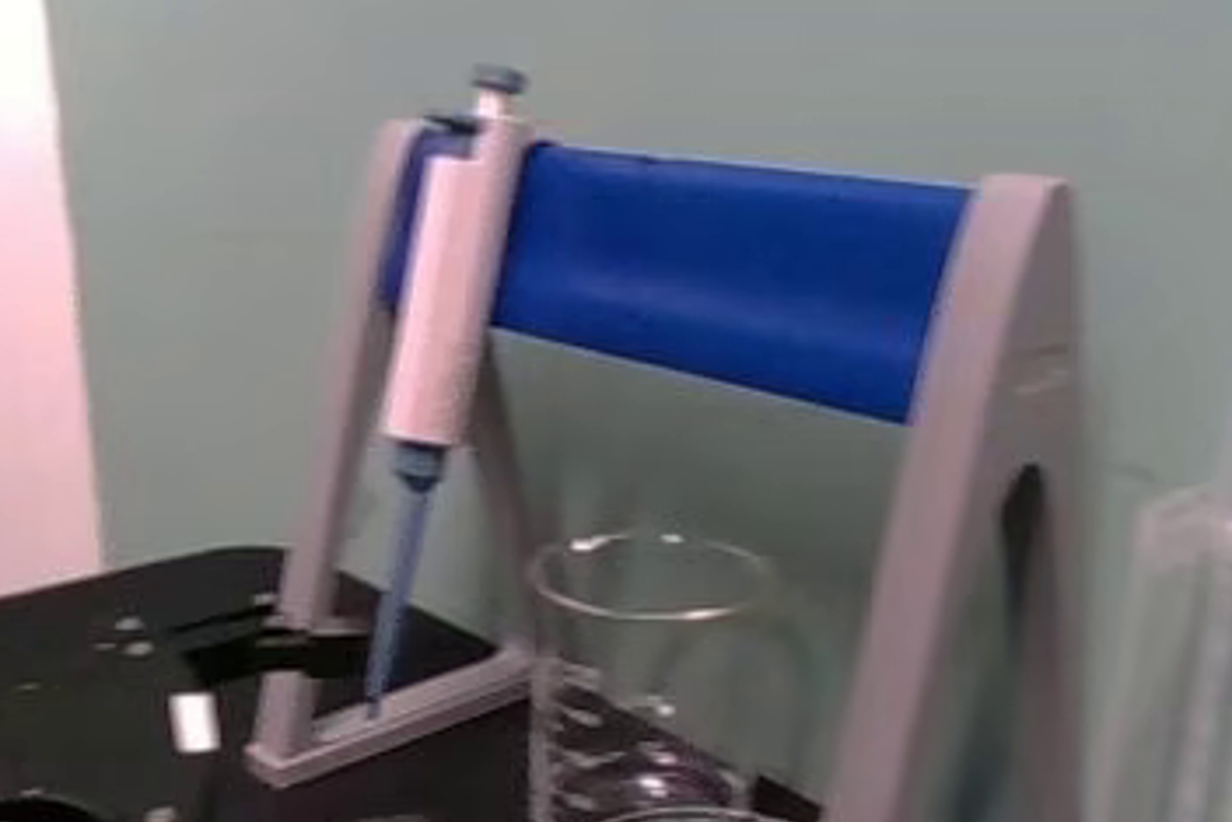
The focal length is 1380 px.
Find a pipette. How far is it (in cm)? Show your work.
Position in the image: (463, 204)
Opposite edges: (388, 380), (471, 397)
Apparent size = √((471 − 388)² + (397 − 380)²) = 85 px
Actual size ≈ 3.0 cm
Depth = focal length × actual size ÷ apparent size = 1380 × 3.0 ÷ 85 = 48.7 cm
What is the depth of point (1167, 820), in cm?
41.7
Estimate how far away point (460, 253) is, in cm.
48.2
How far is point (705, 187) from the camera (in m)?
0.44
